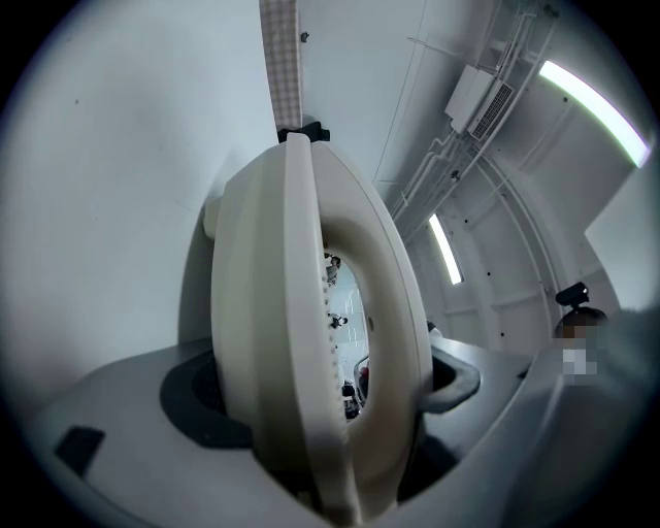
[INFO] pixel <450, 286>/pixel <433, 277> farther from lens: Pixel <433, 277>.
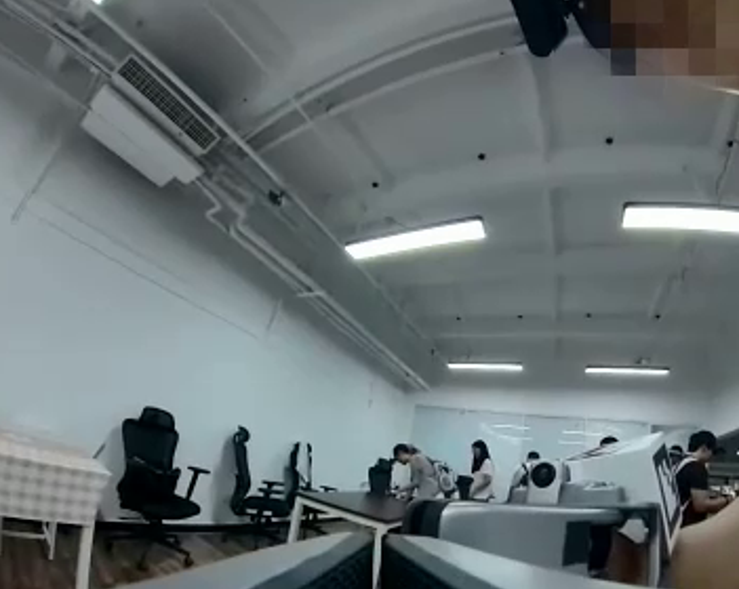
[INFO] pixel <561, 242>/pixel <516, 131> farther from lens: Pixel <561, 242>.
